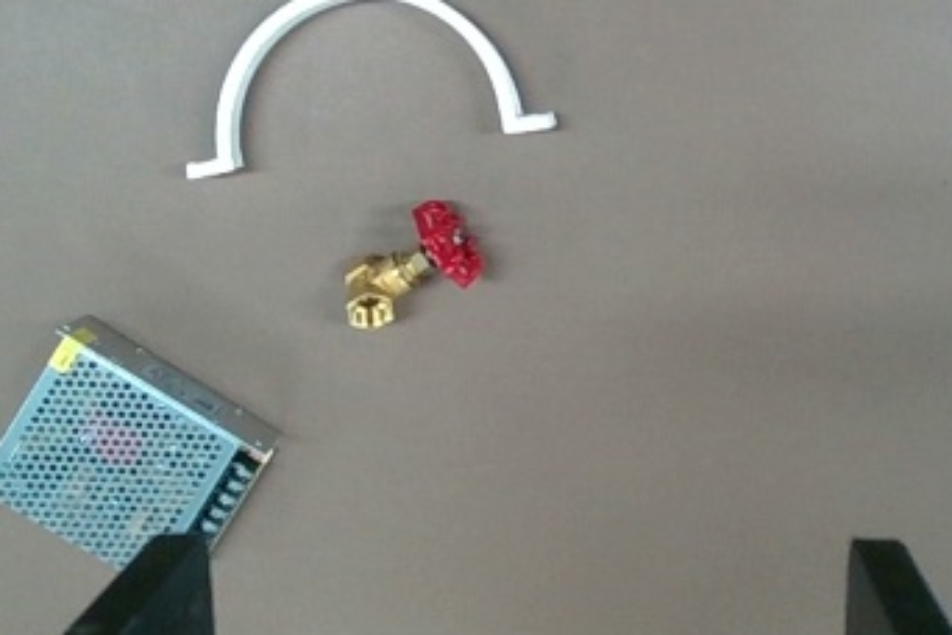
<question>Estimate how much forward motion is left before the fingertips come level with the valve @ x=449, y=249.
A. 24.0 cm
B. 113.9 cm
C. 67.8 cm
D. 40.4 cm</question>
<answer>D</answer>
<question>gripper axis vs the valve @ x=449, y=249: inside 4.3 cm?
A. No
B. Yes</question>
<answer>A</answer>
